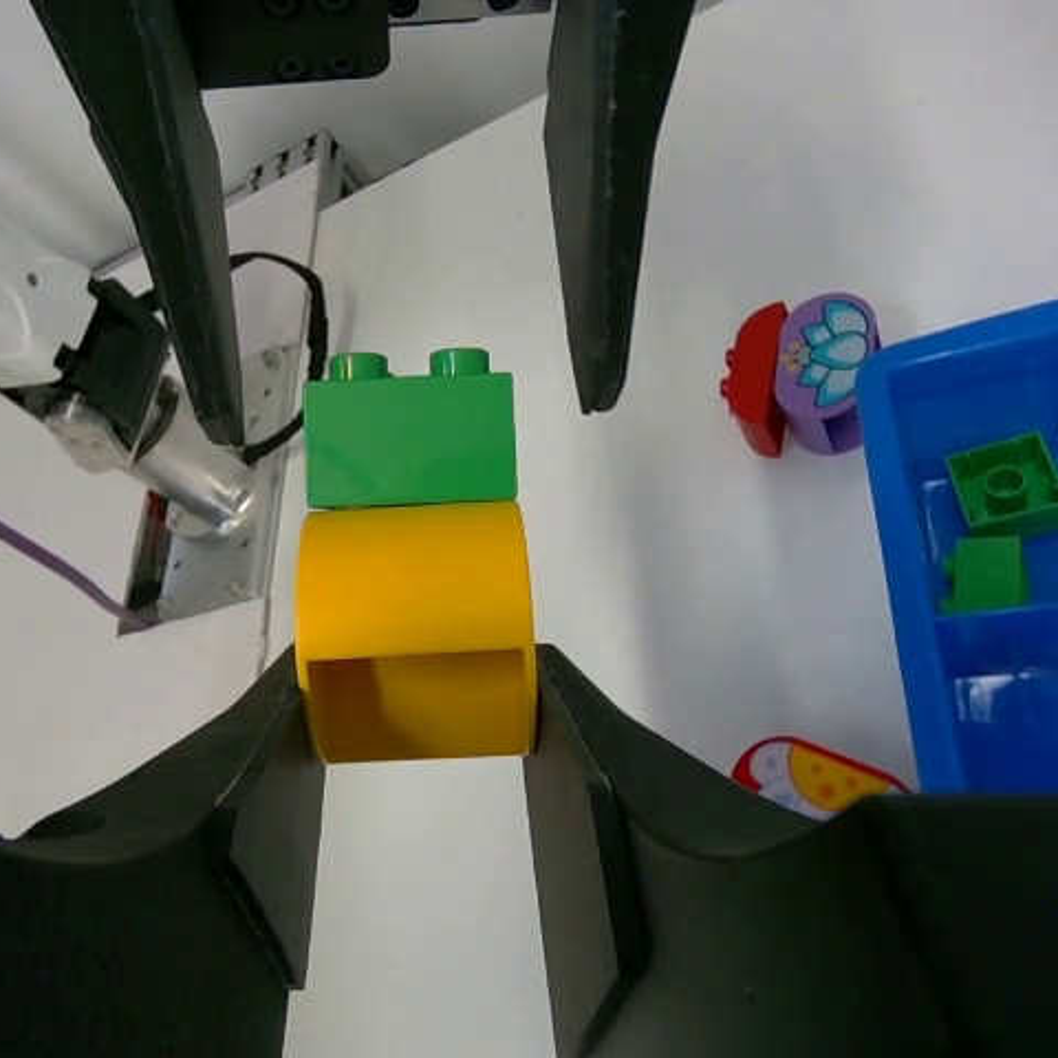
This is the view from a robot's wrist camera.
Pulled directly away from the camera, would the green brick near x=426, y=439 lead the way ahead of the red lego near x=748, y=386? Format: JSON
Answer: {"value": "no"}
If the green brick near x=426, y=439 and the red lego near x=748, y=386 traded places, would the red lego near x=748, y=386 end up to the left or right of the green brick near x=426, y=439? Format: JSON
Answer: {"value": "left"}
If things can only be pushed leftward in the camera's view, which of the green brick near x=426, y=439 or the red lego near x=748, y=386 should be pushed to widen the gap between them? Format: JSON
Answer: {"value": "the green brick"}
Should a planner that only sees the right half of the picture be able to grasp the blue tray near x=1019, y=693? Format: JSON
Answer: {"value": "yes"}
